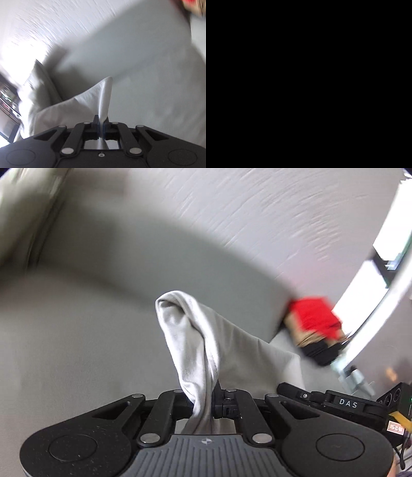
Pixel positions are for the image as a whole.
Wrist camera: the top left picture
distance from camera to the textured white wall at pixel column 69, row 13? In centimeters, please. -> Measured from the camera, the textured white wall at pixel column 69, row 13 is 60.2 centimeters away.
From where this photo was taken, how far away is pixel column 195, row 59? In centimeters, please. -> The depth of pixel column 195, row 59 is 25.7 centimeters.
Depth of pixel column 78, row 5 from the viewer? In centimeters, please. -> Relative to the camera, pixel column 78, row 5 sits at a depth of 55.6 centimeters.
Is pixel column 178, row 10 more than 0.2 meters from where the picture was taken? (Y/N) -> Y
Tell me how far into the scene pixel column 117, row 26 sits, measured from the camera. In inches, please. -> Pixel column 117, row 26 lies at roughly 18.9 inches from the camera.
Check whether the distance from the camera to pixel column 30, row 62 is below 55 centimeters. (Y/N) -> N
